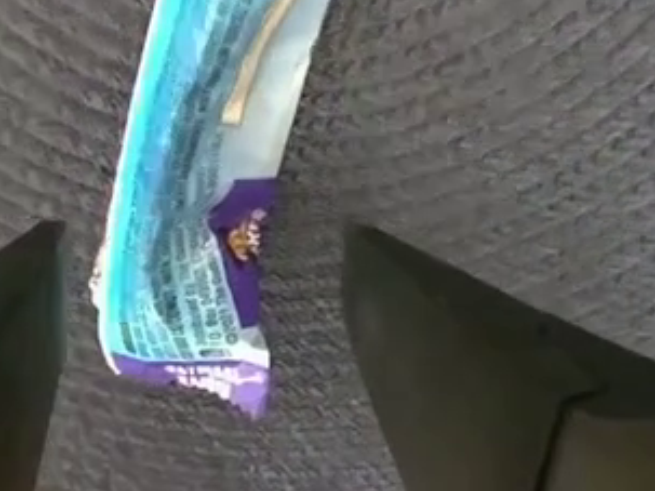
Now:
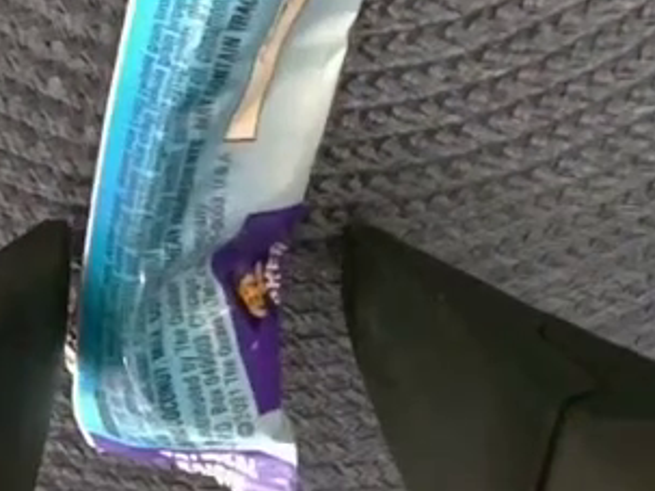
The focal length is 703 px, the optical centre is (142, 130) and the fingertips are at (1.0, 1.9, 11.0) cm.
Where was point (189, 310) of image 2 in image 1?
[190, 250]
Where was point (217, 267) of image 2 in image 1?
[211, 222]
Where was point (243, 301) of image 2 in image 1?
[231, 248]
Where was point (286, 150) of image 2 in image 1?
[265, 131]
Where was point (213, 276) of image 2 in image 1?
[209, 228]
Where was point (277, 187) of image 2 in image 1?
[258, 161]
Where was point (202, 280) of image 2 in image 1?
[200, 229]
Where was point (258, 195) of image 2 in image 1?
[243, 167]
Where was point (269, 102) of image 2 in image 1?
[252, 96]
